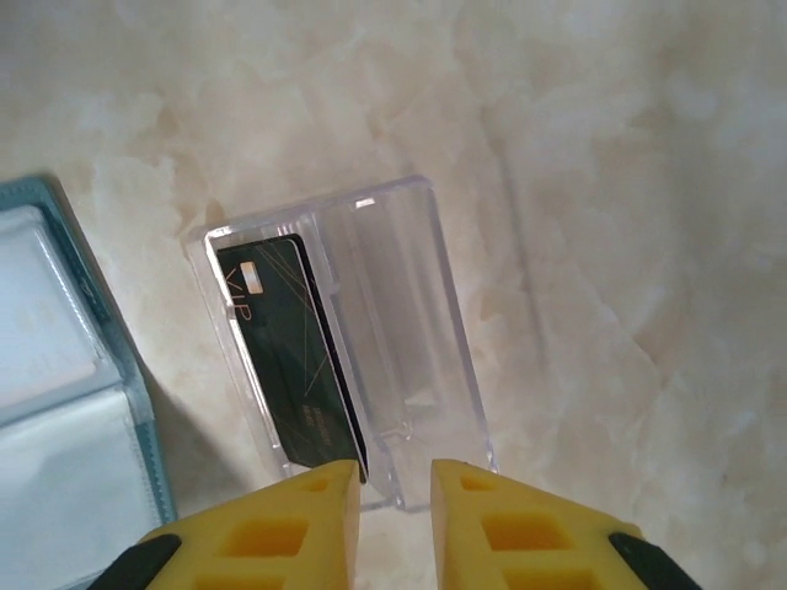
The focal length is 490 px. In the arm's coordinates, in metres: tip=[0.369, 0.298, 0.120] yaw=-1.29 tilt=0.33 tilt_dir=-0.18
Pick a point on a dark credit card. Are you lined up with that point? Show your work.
Dark credit card: at (268, 275)
Spot straight below the gripper: (354, 343)
Offset right in the image ≈ -0.030 m
Offset up in the image ≈ 0.034 m
Image right, in the arm's axes = (cos(yaw), sin(yaw)) = (cos(-1.29), sin(-1.29)) = (0.277, -0.961)
Image up, in the arm's axes = (-sin(yaw), cos(yaw)) = (0.961, 0.277)
Move = offset right × image right + offset up × image up = -0.030 × (0.277, -0.961) + 0.034 × (0.961, 0.277) = (0.024, 0.038) m
Target = tip + move = (0.369, 0.298) + (0.024, 0.038) = (0.393, 0.336) m
Distance to move = √(0.024² + 0.038²) = 0.045 m
Lined up (within 0.02 m)? 0.045 ≥ 0.02, so no
